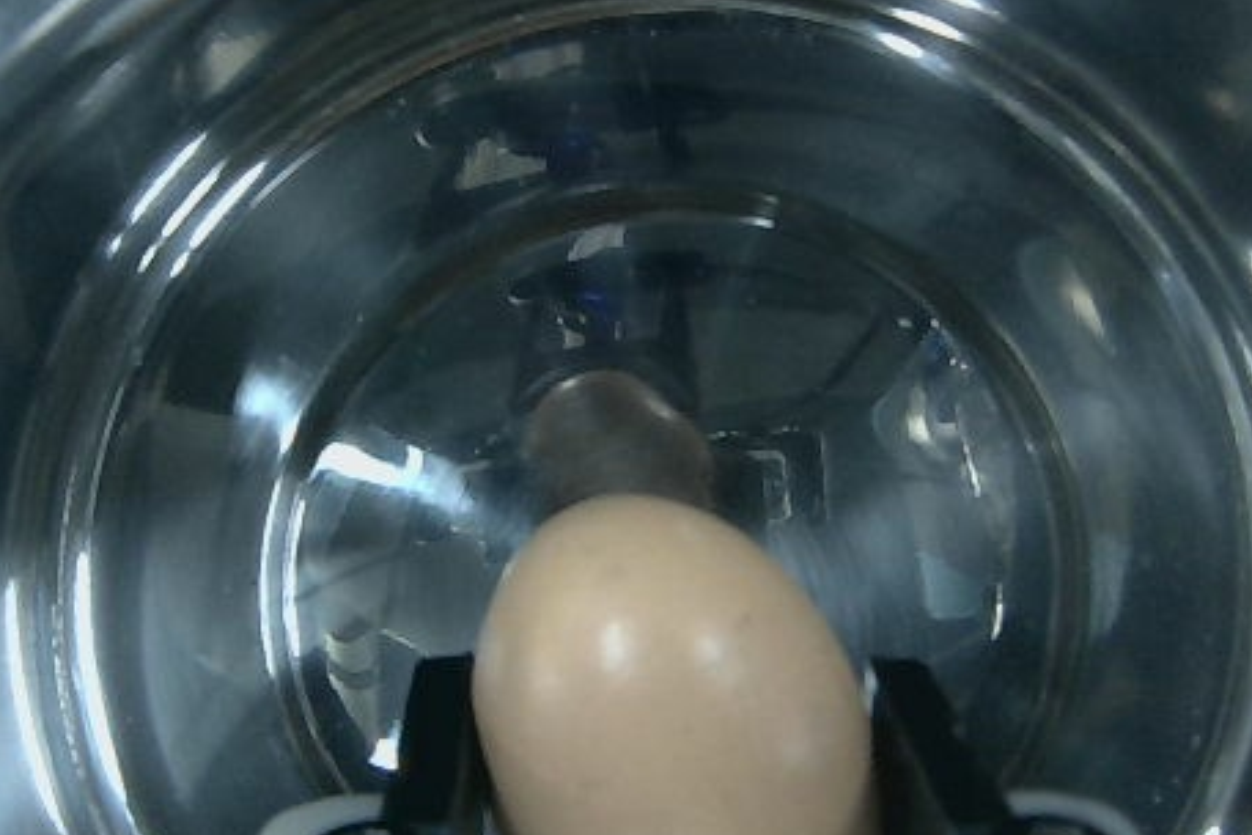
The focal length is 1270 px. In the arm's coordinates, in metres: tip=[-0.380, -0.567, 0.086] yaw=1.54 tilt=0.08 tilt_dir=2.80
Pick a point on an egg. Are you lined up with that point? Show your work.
Egg: pixel (668, 704)
Where the gripper would land: (669, 739)
Error right in the picture ≈ -0.004 m
Error up in the picture ≈ 0.017 m
Picture right, in the arm's axes = (cos(yaw), sin(yaw)) = (cos(1.54), sin(1.54)) = (0.031, 1.000)
Picture up, in the arm's axes = (-sin(yaw), cos(yaw)) = (-1.000, 0.031)
Move = error right × picture right + error up × picture up = -0.004 × (0.031, 1.000) + 0.017 × (-1.000, 0.031) = (-0.017, -0.003) m
Target = tip + move = (-0.380, -0.567) + (-0.017, -0.003) = (-0.397, -0.570) m
Distance to move = √((-0.017)² + (-0.003)²) = 0.017 m
Lined up (within 0.02 m)? 0.017 < 0.02, so yes
